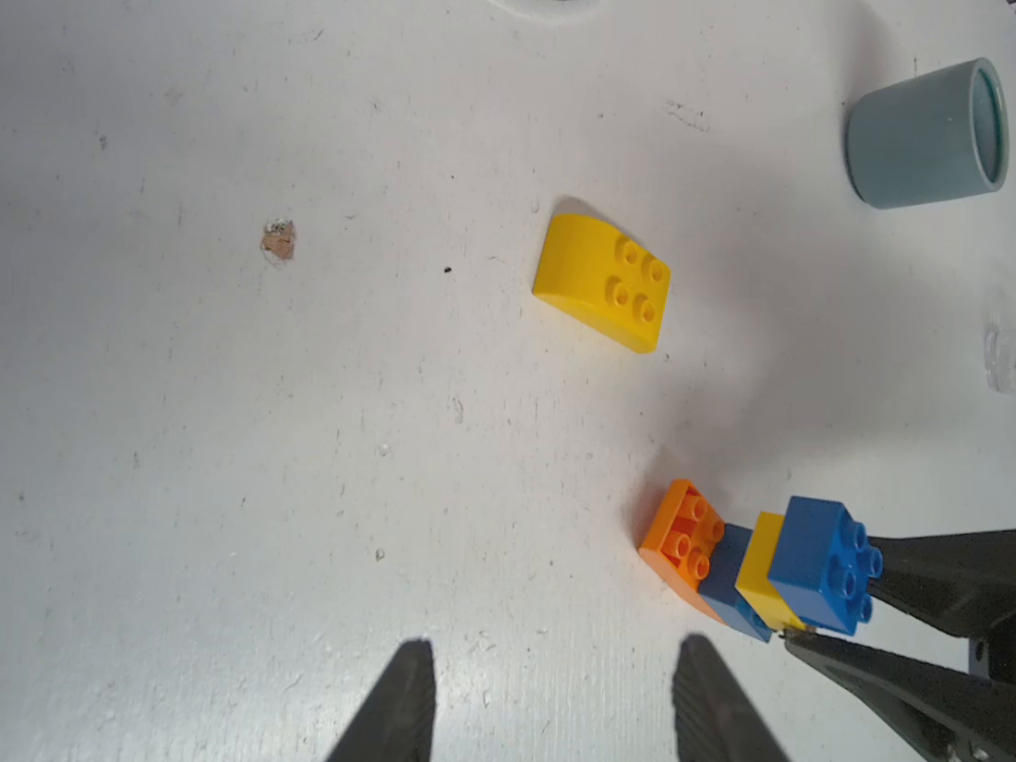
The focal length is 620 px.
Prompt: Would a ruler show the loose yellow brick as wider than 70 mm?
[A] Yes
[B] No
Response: B

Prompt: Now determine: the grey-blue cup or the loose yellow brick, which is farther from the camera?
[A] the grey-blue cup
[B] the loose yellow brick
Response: A

